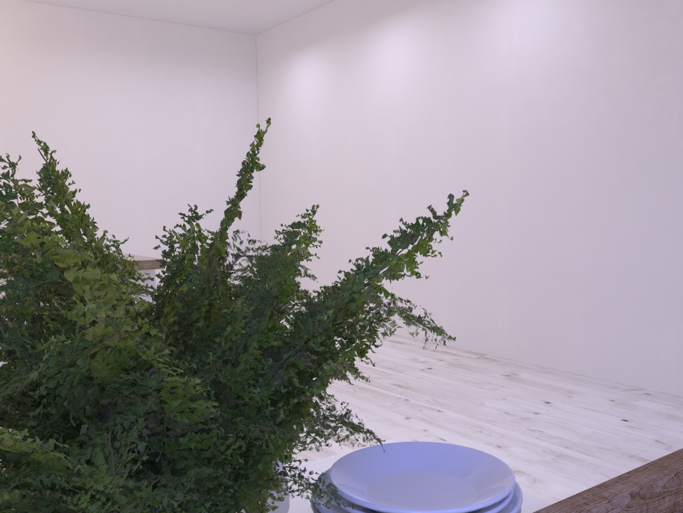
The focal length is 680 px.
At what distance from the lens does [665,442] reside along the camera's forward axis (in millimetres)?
3046

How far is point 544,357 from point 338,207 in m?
2.49

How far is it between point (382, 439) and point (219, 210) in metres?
4.44

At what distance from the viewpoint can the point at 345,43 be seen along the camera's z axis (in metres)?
5.99

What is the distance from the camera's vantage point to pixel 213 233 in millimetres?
536

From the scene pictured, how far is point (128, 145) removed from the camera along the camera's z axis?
6515 mm

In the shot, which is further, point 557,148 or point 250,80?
point 250,80

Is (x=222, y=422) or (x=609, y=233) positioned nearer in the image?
(x=222, y=422)

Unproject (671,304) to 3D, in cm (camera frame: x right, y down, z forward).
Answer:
(182, 26, 374)

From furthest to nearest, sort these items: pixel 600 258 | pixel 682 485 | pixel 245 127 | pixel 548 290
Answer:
pixel 245 127 → pixel 548 290 → pixel 600 258 → pixel 682 485

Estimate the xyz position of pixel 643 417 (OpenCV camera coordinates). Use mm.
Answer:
(1504, 801, 3393)

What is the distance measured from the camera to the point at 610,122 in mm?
3968

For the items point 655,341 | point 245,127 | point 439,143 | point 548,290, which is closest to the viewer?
point 655,341

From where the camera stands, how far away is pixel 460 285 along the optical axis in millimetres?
5024

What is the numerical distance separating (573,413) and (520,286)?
1243 millimetres

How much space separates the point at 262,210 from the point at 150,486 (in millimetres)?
7009

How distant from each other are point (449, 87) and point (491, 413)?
254cm

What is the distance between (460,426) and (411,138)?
2.72 meters

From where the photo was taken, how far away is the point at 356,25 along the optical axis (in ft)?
19.2

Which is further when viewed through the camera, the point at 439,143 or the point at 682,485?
the point at 439,143

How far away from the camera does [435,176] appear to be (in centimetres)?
517

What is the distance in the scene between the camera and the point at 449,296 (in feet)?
16.8

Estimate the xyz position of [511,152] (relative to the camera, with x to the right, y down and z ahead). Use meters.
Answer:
(1.15, -0.70, 4.57)
